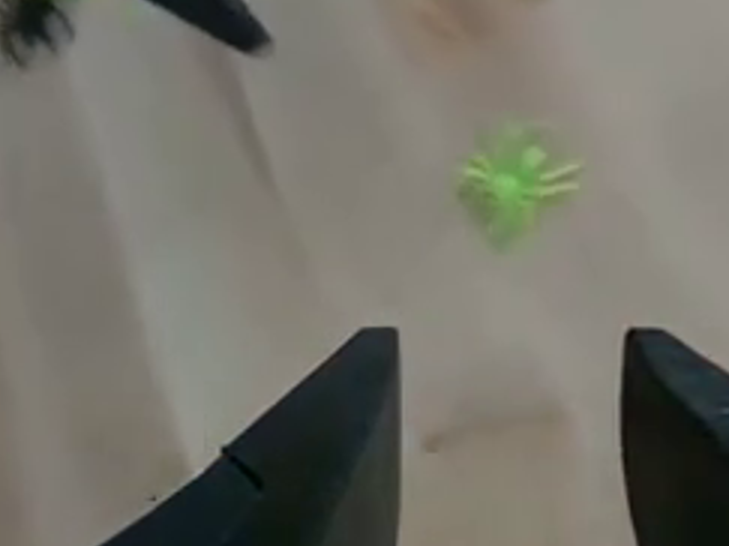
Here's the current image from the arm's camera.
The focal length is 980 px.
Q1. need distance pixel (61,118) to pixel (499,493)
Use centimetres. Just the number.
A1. 16.5

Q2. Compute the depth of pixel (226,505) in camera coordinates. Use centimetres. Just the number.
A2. 6.9

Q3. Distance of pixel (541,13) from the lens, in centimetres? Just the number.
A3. 24.4

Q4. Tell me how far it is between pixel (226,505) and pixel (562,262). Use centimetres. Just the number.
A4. 16.8

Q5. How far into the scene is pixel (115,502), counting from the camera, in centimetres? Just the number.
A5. 24.8

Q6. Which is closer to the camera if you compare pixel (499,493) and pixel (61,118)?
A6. pixel (499,493)

